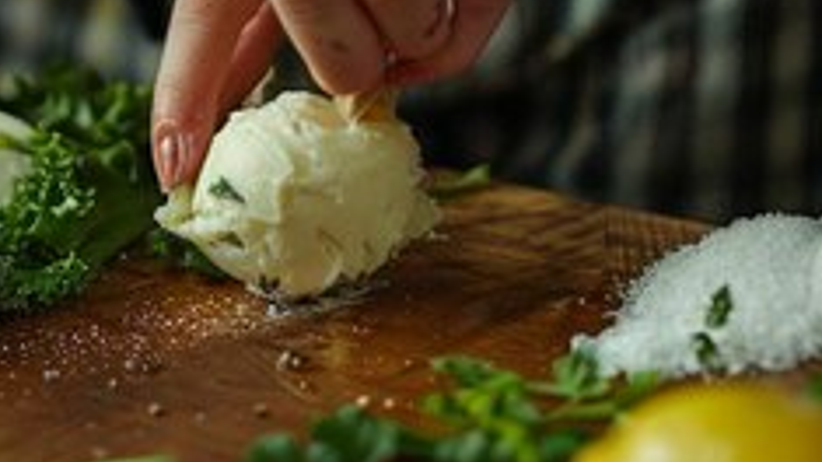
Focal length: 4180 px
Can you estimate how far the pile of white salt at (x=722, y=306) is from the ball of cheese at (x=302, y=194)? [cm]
10.8
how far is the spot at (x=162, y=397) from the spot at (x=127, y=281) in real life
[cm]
8.3
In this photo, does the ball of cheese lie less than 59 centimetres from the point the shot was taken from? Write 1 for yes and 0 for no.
0
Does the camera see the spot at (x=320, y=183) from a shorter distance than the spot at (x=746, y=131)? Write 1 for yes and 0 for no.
1
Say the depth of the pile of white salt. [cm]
102.0
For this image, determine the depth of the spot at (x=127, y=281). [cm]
109.5
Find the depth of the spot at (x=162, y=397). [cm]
101.6
